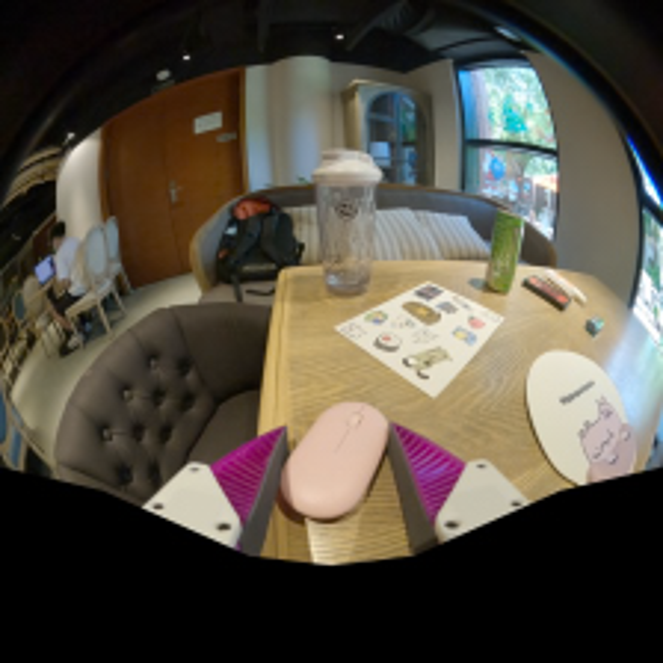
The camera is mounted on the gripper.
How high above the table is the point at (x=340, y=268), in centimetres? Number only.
4.9
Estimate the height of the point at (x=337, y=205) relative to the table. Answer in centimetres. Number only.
14.0
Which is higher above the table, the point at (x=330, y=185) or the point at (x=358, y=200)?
point at (x=330, y=185)
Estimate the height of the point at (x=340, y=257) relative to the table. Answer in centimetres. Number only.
6.5
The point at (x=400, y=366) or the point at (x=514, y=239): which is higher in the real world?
point at (x=514, y=239)
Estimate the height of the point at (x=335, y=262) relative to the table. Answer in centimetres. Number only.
5.7
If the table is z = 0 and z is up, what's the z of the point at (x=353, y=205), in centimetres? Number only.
13.9
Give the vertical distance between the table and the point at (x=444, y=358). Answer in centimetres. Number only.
0.0
